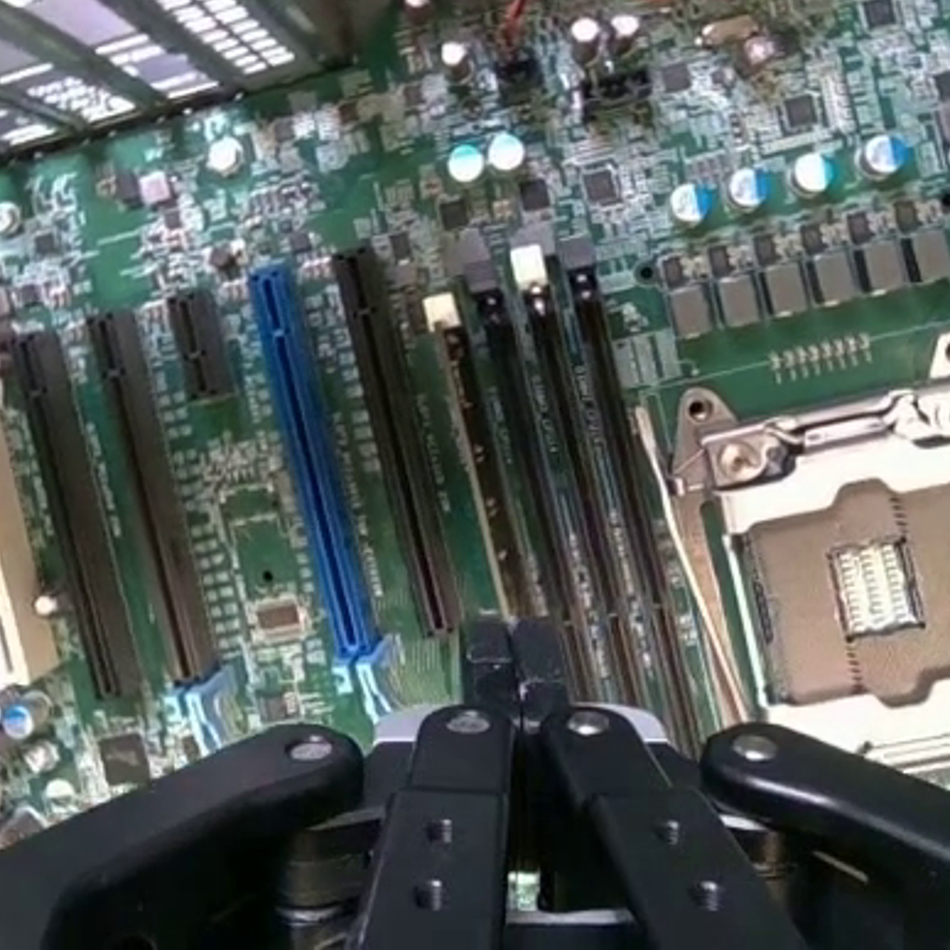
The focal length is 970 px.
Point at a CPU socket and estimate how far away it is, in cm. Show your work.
Location: (867, 590)
Edge pixels: (851, 402), (931, 766)
Size in the image = √((931 − 851)² + (766 − 402)²) = 373 px
True size ≈ 8.2 cm
Distance = focal length × true size / size in the image = 970 × 8.2 / 373 = 21.3 cm
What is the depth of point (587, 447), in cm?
21.7
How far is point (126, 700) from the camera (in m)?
0.238
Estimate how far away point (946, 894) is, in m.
0.083
